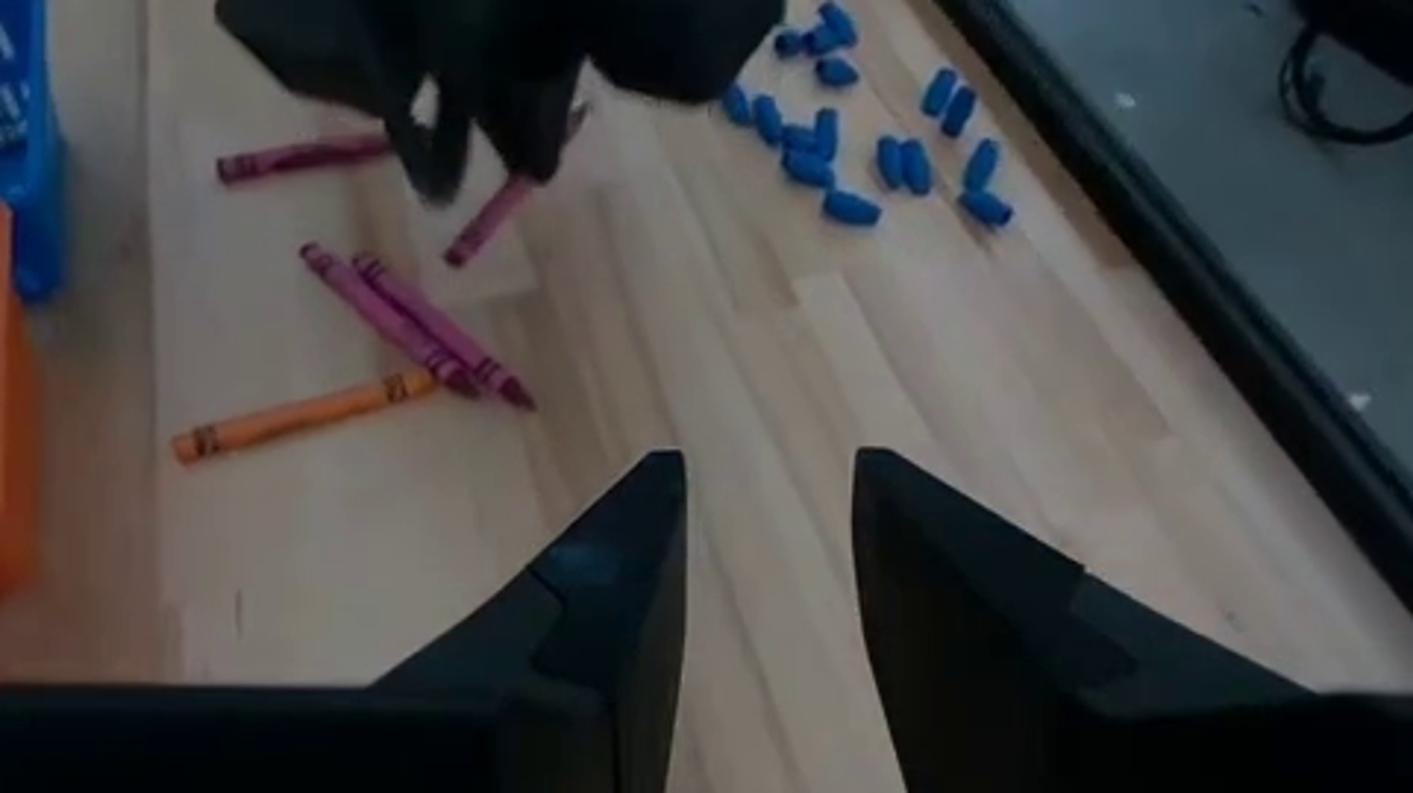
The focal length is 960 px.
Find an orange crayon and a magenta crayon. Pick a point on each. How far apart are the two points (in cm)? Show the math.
Orange crayon: pixel (212, 439), depth ≈ 30.5 cm
Magenta crayon: pixel (383, 315), depth ≈ 34.1 cm
Gap across the image ≈ 5.9 cm
Depth gap = 34.1 - 30.5 = 3.6 cm
Total distance = sqrt(gap across the image^2 + depth gap^2) = sqrt(5.9^2 + 3.6^2) = 6.9 cm
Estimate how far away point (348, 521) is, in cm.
29.8
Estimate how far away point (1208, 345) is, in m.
0.384
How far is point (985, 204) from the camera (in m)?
0.411
